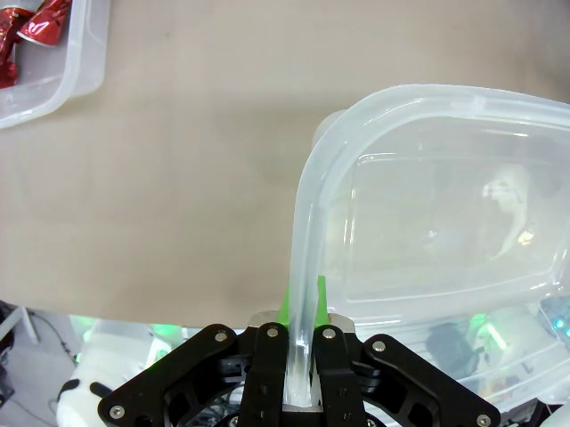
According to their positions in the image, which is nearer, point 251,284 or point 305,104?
point 305,104

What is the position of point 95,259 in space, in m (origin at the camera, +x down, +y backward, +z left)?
(0.050, -0.344, 0.230)

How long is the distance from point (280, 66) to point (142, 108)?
0.478ft

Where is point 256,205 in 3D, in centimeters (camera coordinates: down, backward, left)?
(-1.4, -33.8, 3.0)

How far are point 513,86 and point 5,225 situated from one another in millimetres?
688

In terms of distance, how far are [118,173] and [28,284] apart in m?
0.236

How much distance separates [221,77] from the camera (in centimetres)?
29.3

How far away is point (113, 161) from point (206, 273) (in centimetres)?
16.3

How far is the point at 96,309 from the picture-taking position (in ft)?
1.204

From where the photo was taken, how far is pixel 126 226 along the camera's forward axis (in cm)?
33.4

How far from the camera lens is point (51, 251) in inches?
13.23

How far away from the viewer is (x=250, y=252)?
1.164 ft

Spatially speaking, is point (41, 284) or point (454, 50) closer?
point (454, 50)

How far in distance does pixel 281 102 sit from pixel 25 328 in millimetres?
2043

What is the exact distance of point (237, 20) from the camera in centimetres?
27.4

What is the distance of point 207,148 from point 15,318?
6.049 feet

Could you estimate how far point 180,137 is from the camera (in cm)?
30.9

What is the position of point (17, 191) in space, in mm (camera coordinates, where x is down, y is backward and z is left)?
(-33, -307, 338)

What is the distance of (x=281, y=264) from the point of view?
0.363m

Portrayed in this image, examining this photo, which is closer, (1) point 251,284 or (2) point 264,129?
(2) point 264,129

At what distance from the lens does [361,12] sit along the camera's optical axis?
0.279 metres
